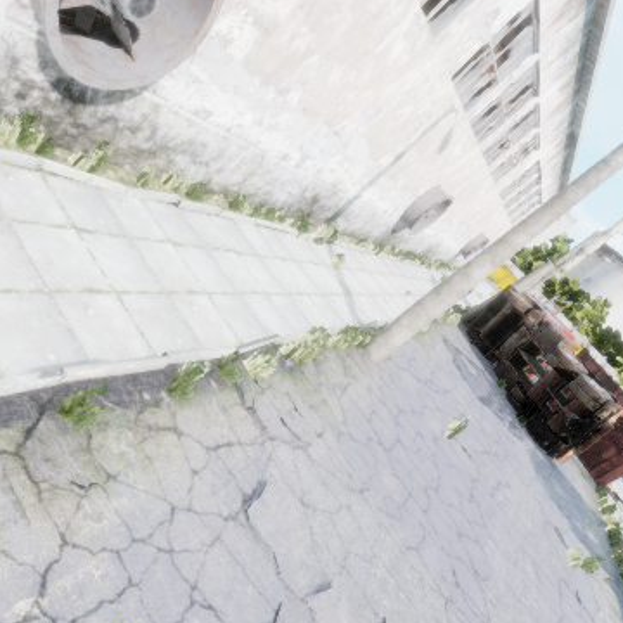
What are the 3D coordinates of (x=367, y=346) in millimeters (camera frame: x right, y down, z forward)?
(1138, 719, 12194)

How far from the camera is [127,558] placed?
4128 millimetres

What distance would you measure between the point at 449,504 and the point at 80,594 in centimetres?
757

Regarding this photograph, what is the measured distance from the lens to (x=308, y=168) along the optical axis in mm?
13359

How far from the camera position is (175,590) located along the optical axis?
430 centimetres

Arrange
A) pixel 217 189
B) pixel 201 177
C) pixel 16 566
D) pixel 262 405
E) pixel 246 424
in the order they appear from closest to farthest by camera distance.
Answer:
pixel 16 566, pixel 246 424, pixel 262 405, pixel 201 177, pixel 217 189

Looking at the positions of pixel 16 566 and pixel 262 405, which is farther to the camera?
pixel 262 405

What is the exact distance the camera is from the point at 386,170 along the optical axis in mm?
16936

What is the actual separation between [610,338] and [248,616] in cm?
8856

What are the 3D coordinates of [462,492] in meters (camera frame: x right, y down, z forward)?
(2.75, 3.34, 11.01)

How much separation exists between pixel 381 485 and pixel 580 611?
605 centimetres

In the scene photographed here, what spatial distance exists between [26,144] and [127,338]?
306 centimetres

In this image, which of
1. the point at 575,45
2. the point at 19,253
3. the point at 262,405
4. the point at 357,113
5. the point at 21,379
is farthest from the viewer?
the point at 575,45

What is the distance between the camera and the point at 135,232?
7.62m

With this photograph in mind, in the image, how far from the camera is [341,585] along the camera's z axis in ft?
19.9

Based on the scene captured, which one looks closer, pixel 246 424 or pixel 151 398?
pixel 151 398

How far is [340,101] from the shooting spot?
11610 mm

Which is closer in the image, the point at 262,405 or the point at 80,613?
the point at 80,613

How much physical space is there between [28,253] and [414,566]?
6.13m

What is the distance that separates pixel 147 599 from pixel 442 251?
3298 centimetres

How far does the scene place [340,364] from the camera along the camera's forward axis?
34.5ft

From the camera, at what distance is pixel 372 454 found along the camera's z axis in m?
8.94

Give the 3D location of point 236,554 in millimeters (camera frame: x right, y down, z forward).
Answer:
(-705, 2169, 5085)
